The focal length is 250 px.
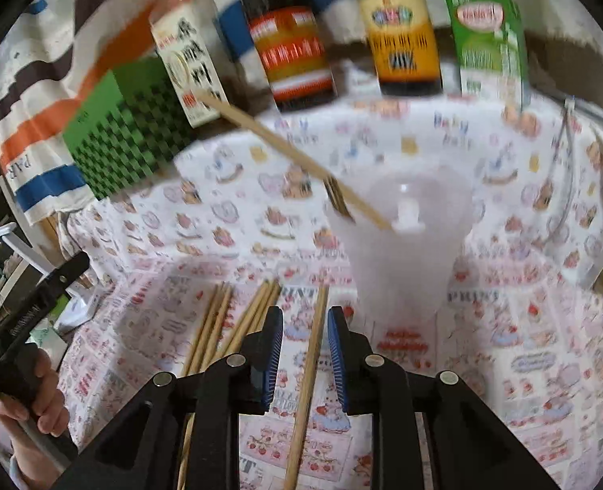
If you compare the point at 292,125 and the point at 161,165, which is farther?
the point at 161,165

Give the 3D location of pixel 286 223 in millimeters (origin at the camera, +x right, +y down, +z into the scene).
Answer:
(-17, -24, 267)

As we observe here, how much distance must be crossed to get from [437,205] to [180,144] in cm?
27.4

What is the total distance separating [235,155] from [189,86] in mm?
100

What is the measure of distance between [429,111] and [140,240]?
0.432 metres

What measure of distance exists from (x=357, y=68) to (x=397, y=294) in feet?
0.840

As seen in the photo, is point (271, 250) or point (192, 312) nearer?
point (192, 312)

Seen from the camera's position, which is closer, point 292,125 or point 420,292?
point 420,292

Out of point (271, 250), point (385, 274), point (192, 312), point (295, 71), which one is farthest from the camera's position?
point (271, 250)

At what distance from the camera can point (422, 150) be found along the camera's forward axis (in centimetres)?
17.5

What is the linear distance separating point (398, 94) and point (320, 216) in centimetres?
14.2

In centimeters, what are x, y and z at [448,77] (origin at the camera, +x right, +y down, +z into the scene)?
(15.4, -17.8, 18.1)

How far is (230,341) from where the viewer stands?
0.693 feet

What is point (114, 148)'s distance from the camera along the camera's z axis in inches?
8.14

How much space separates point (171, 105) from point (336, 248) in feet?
0.851

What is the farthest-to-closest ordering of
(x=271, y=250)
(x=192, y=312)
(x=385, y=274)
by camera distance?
(x=271, y=250) > (x=192, y=312) > (x=385, y=274)

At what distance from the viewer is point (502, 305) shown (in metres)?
0.155

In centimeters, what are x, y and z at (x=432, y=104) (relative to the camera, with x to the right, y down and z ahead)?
(10.2, -11.1, 15.0)

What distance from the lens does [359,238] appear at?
129mm

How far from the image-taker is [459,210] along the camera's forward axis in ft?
0.407

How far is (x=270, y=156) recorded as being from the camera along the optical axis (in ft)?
0.701

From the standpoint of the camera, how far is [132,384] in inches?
7.43

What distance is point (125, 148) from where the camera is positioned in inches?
8.09
